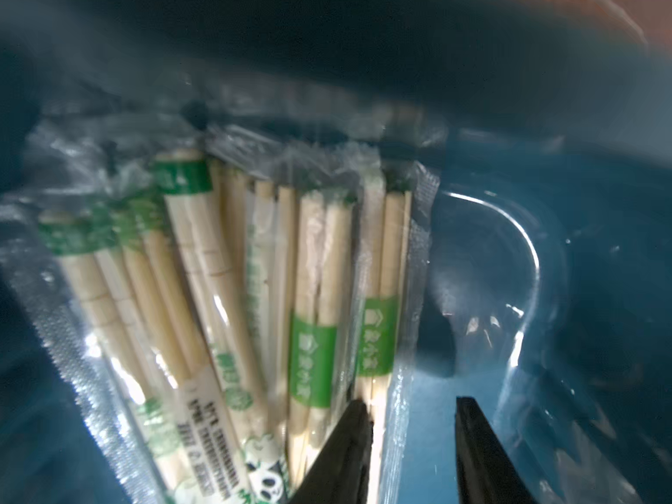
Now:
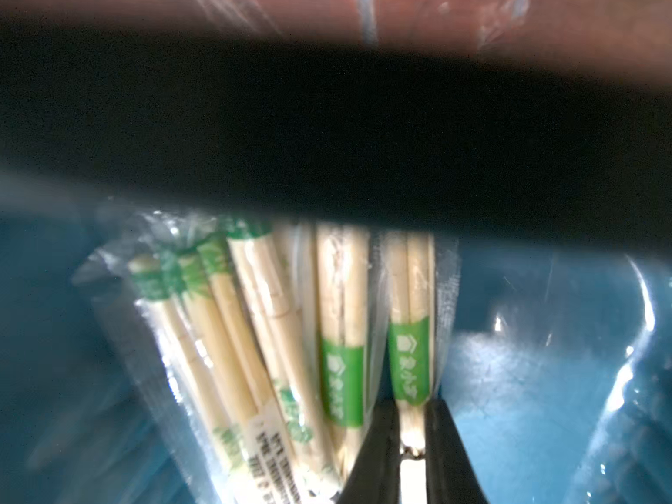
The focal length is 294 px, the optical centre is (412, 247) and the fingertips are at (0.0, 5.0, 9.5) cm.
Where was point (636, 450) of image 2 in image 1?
[532, 398]
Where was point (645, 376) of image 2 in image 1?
[536, 332]
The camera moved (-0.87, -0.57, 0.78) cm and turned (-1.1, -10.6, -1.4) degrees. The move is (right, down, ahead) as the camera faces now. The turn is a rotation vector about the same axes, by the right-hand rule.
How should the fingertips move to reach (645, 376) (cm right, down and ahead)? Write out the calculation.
Same point in image 1: (536, 332)
Lens distortion: small
Without the rotation = (536, 332) rotated by (1.1, 10.6, 1.4) degrees = (603, 338)
Disparity in x = 603 - 645 = -42 px
Pixels from centre = 603 - 412 = 191 px
Depth = (focal length * move right - pixels from centre * move ahead) / disparity = (294 * (-0.87) - 191 * 0.78) / (-42) = (-255.78 - 148.98) / (-42) = -404.76 / (-42) = 9.6 cm
Right of the camera ≈ 7.7 cm
Down from the camera ≈ 4.0 cm
Offset = (right, down, depth) - fingertips = (7.7, 4.0, 9.6) - (0.0, 5.0, 9.5) = (7.7, -1.0, 0.1) cm
Would the fingertips close on that exact spot? no
